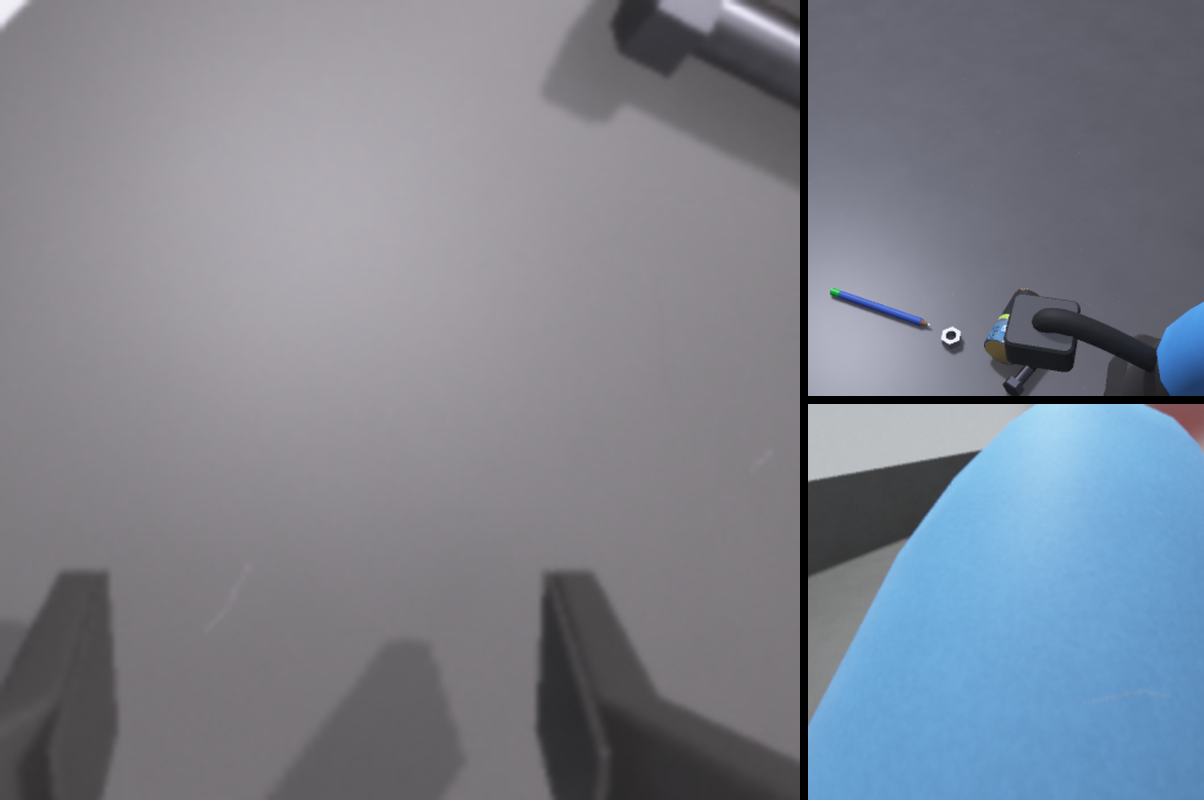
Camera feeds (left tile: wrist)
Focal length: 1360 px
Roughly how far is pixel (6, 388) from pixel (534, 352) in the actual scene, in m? About 0.066 metres.
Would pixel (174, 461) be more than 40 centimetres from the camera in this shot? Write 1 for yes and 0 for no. 0
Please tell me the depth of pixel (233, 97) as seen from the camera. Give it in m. Close to 0.166 metres.
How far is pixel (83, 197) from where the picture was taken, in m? The camera is 0.164 metres from pixel (83, 197).
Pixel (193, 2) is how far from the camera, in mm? It's 164 millimetres away.
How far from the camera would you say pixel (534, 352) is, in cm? The camera is 17.6 centimetres from pixel (534, 352).
